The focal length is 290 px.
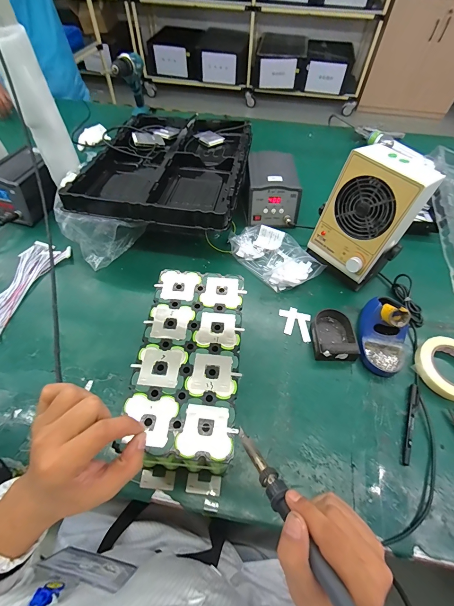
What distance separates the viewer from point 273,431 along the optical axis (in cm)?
47.2

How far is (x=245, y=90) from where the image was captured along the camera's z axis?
2.39 metres

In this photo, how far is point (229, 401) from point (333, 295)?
1.259 feet

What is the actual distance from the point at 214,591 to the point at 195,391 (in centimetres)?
22.4

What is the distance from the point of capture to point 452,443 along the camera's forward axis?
46.7cm

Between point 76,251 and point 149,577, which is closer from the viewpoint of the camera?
point 149,577

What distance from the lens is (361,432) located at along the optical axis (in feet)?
1.56

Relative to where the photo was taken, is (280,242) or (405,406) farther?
(280,242)

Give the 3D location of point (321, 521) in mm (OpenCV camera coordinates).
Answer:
(75, 173, 230)

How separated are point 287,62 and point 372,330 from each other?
2.44 metres

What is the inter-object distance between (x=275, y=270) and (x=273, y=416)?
12.06 inches

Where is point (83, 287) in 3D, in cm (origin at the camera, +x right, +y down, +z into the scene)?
(-31.6, -3.5, 64.0)

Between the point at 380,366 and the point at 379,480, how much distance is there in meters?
0.18

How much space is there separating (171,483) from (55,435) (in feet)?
0.82

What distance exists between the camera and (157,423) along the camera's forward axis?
0.34m

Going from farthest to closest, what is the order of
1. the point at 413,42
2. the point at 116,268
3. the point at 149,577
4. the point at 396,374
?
the point at 413,42 → the point at 116,268 → the point at 396,374 → the point at 149,577

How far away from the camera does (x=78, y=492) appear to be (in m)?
0.24

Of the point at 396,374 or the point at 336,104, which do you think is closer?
the point at 396,374

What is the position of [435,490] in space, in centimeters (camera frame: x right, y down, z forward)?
(30.8, 27.7, 42.9)

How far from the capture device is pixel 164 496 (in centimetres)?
41.8

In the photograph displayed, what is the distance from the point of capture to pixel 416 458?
1.483 feet

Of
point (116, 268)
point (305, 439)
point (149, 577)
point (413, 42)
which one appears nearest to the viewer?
point (149, 577)

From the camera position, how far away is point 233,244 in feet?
2.27
